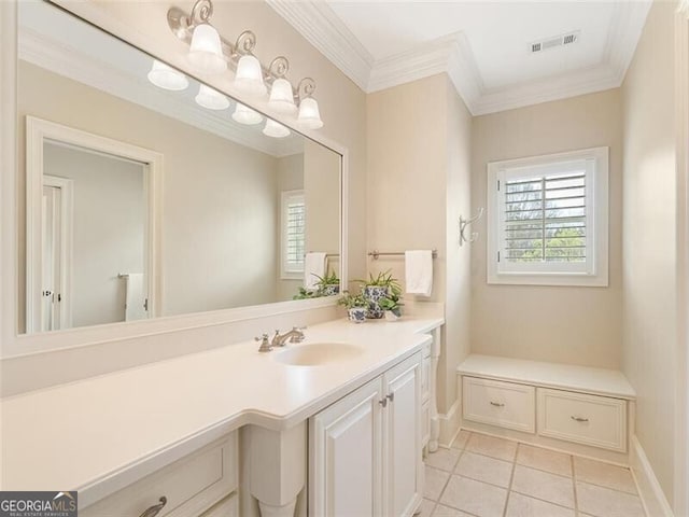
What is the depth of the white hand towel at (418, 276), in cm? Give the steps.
Edges: (418, 249), (418, 296)
Actual span ≈ 30.4 cm
Span in pixels = 296 − 249 = 47 px
Focal length ≈ 350 px
Distance from the camera = focal length × actual span / span in pixels = 350 × 30.4 / 47 = 226.4 cm
